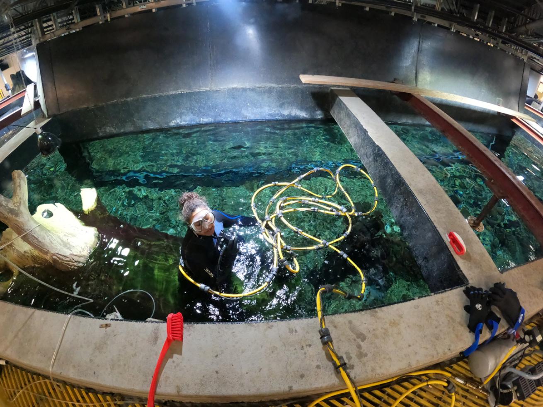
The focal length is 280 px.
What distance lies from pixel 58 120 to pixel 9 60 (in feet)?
20.0

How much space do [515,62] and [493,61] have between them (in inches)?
25.6

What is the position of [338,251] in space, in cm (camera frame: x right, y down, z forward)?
(82, 59, 339)

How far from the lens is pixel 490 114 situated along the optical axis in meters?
6.56

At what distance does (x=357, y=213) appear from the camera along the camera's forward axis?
13.0ft

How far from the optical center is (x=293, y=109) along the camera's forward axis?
6496 mm

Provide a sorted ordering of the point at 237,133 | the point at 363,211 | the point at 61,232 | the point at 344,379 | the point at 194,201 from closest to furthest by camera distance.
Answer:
the point at 344,379
the point at 194,201
the point at 61,232
the point at 363,211
the point at 237,133

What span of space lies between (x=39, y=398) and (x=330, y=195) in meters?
3.82

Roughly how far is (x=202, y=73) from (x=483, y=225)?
19.6 ft

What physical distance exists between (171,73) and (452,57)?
6.38 metres

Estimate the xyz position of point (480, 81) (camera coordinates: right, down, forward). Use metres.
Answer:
(4.94, -2.89, 6.58)

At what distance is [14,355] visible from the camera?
1885mm

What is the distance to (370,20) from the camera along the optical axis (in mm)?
6129

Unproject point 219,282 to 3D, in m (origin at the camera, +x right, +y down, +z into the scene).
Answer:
(-0.57, 0.87, 3.07)

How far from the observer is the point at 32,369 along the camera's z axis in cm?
187

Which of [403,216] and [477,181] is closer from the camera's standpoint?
[403,216]

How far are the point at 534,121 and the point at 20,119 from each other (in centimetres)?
1095

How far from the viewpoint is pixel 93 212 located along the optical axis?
4.07 metres

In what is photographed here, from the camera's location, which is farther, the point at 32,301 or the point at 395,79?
the point at 395,79

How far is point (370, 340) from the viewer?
1919mm

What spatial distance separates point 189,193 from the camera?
307 centimetres

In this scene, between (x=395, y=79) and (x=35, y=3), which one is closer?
(x=35, y=3)

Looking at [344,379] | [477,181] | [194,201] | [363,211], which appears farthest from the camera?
[477,181]
